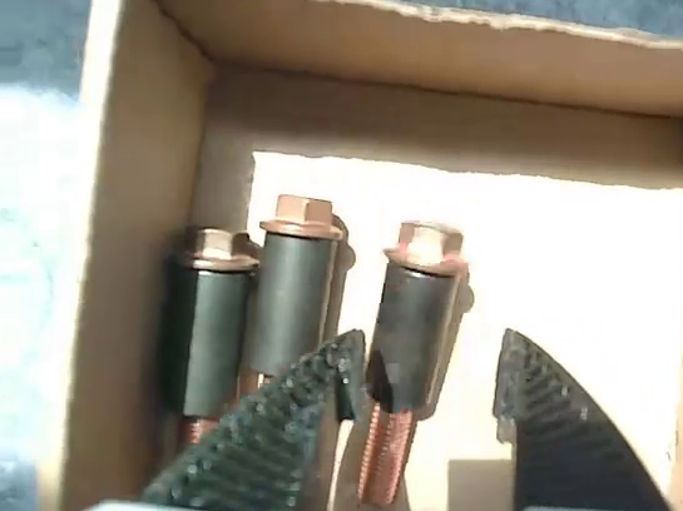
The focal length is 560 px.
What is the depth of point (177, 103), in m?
0.13
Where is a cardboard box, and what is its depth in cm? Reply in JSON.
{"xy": [613, 168], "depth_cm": 15.9}
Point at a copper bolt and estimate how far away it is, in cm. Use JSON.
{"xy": [390, 437], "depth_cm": 14.1}
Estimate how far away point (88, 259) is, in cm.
9.8
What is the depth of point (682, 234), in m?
0.16
